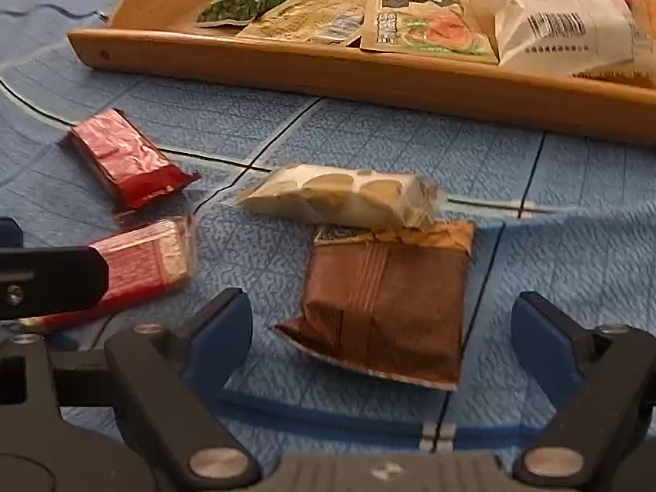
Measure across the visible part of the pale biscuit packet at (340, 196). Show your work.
Physical size ≈ 2.1 cm
Edge pixels: (338, 226), (343, 167)
Size in pixels = √((343 - 338)² + (226 - 167)²) = 59 px
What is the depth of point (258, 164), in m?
0.24
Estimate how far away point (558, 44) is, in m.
0.26
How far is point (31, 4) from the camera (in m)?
0.44
